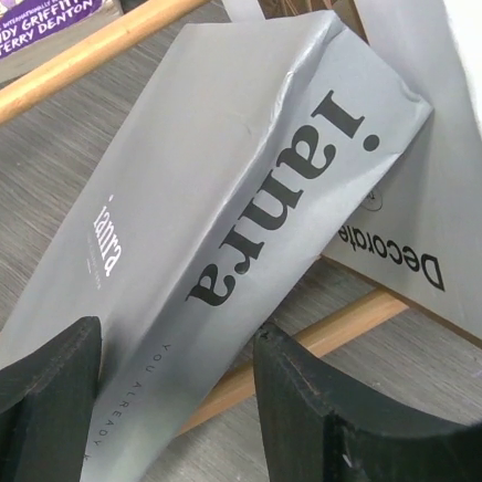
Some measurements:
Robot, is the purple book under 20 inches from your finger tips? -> Yes.
